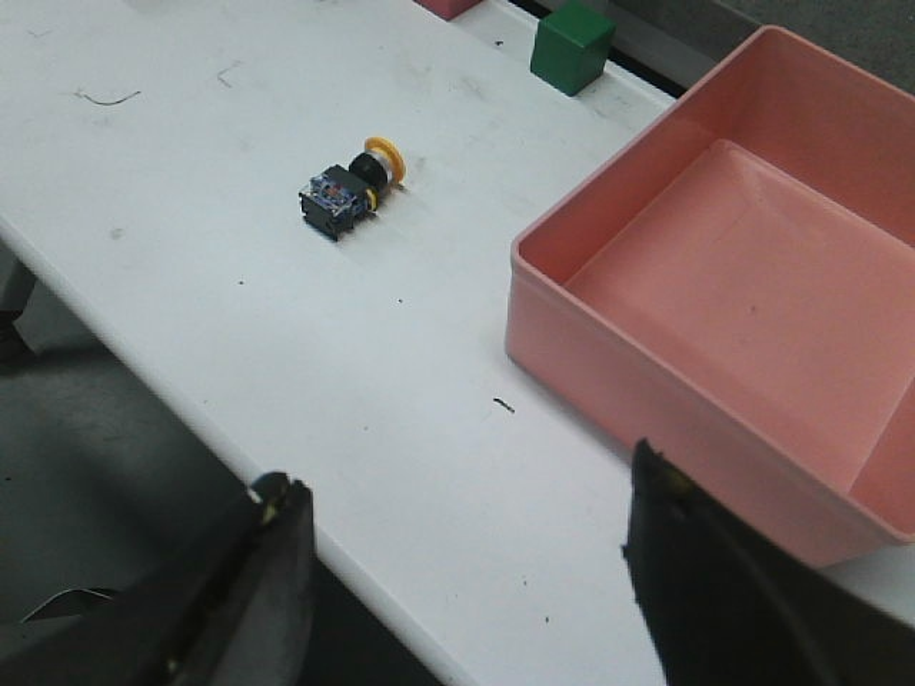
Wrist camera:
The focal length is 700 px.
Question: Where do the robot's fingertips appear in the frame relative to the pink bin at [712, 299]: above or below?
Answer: Below

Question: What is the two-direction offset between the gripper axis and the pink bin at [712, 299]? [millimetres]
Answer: Right: 176 millimetres, down: 86 millimetres

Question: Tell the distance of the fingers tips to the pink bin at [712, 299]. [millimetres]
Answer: Roughly 423 millimetres

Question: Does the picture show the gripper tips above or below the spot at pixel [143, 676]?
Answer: Above

